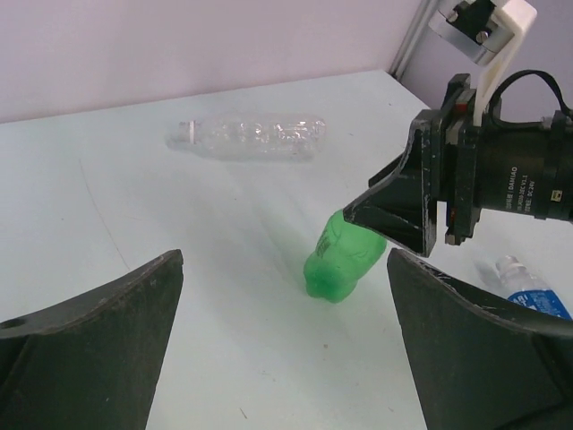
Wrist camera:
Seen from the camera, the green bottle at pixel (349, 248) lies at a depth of 31.8 cm.
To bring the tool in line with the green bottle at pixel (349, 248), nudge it right.
